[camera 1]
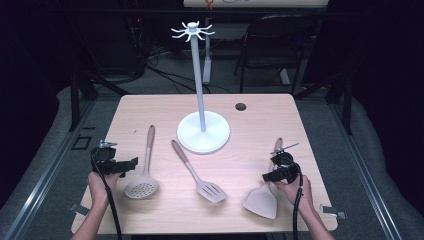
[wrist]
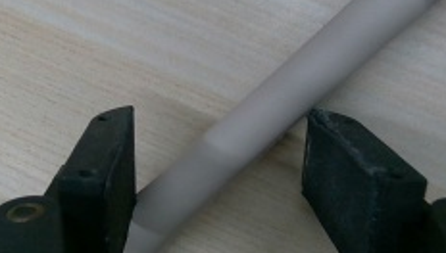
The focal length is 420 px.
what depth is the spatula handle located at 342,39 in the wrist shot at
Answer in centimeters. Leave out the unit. 10.9
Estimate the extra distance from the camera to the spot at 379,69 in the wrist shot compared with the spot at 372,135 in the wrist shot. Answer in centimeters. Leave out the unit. 3.5
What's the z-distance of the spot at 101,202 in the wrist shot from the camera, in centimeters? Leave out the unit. 6.6
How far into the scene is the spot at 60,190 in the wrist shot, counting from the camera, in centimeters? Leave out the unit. 6.5
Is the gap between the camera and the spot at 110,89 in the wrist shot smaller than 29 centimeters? yes
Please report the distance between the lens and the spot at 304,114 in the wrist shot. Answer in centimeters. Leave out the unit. 11.0
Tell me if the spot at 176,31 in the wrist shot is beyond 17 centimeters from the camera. no
